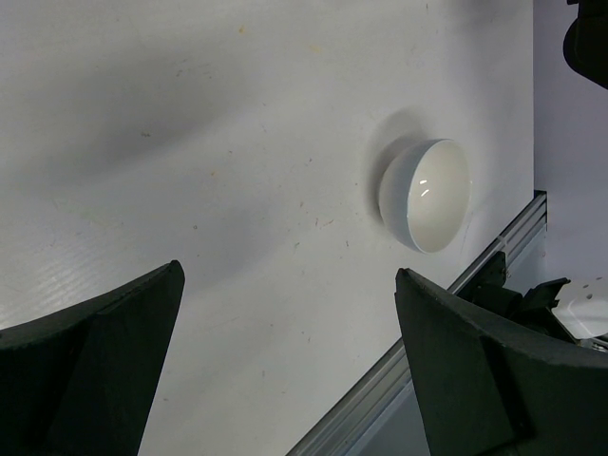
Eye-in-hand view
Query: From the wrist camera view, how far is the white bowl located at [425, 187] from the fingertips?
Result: I estimate 318mm.
